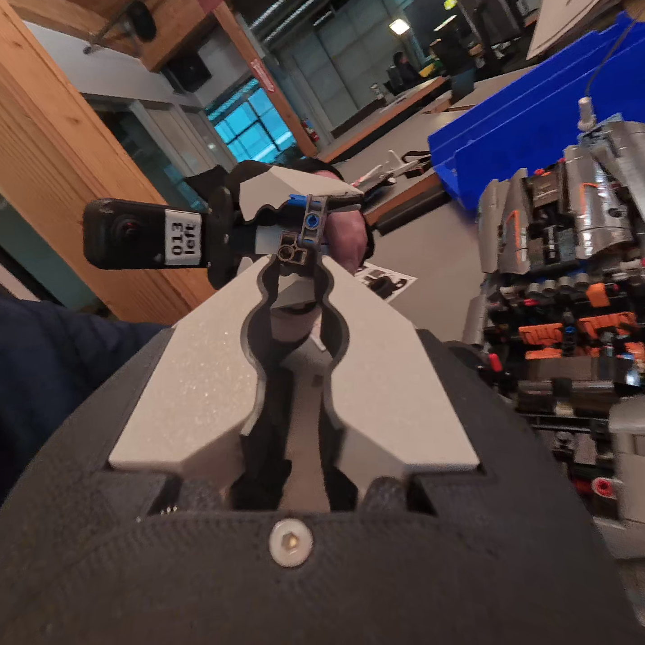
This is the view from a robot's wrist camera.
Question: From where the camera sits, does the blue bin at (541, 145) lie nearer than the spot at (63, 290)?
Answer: yes

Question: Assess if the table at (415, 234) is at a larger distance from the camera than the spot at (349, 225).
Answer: yes

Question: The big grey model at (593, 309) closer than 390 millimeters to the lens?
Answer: yes

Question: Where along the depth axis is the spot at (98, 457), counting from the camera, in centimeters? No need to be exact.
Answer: I'd estimate 6 centimeters.

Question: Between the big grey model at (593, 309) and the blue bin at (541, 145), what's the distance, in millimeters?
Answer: Best guess: 284 millimeters.

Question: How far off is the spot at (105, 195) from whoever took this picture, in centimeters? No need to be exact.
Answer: Somewhere near 61 centimeters.

